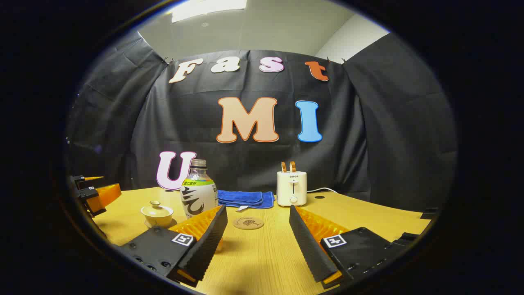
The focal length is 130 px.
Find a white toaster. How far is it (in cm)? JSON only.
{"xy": [291, 188], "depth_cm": 49.8}
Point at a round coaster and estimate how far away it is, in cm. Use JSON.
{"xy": [248, 223], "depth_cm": 34.2}
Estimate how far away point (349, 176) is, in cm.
68.7
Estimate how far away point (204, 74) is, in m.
0.796
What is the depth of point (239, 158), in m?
0.771
